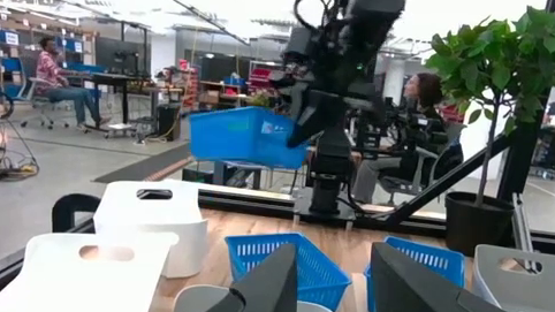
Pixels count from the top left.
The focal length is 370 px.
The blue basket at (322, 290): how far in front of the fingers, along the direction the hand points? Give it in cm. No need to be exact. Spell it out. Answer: twenty-five centimetres
